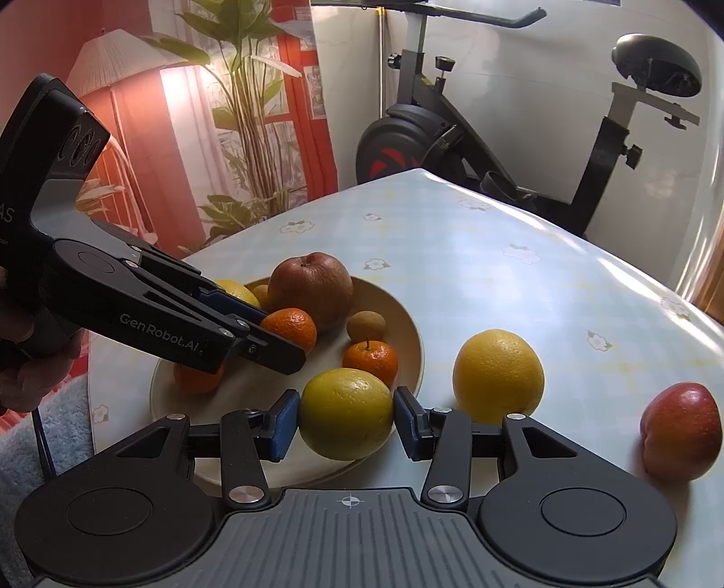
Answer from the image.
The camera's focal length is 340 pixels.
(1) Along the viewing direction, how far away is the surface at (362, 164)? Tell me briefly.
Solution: 1.117 metres or so.
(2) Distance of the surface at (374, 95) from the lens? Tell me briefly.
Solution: About 1.116 metres from the camera.
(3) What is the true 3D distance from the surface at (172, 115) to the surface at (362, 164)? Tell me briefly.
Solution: ~0.724 metres
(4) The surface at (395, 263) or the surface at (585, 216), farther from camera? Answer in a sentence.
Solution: The surface at (585, 216) sits farther back.
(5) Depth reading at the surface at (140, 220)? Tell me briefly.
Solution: About 0.608 metres.
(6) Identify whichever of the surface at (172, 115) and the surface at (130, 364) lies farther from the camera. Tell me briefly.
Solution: Looks like the surface at (172, 115).
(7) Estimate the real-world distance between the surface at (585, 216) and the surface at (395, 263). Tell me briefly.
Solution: 0.579 metres or so.
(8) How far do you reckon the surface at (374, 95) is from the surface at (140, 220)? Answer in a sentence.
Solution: I get 0.996 metres.
